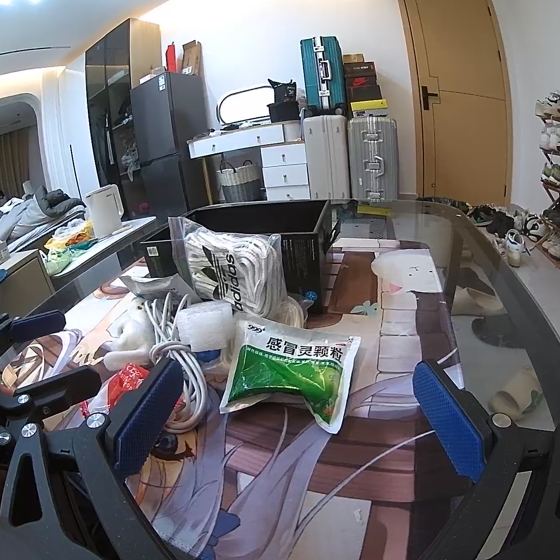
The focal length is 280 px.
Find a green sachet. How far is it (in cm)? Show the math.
Location: (290, 374)
Opposite edges: (230, 362), (350, 386)
Size in the image = sqrt((350 - 230)^2 + (386 - 362)^2) = 122 px
True size ≈ 7.4 cm
Depth = focal length * true size / size in the image = 280 * 7.4 / 122 = 17.0 cm
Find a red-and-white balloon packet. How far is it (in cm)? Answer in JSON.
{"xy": [126, 378], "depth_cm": 14.2}
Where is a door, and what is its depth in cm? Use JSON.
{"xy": [458, 96], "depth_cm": 164.4}
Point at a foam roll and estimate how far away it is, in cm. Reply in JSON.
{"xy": [206, 328], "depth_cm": 15.0}
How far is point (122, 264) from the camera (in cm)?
41.5
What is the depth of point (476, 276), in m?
0.276
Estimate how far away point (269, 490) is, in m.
0.111
